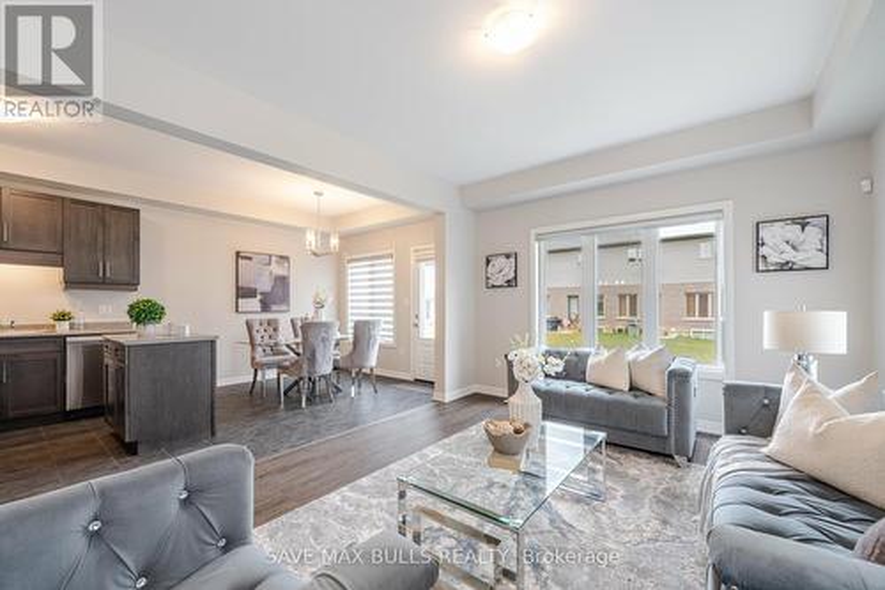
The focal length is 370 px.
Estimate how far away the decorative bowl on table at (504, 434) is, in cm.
206.4
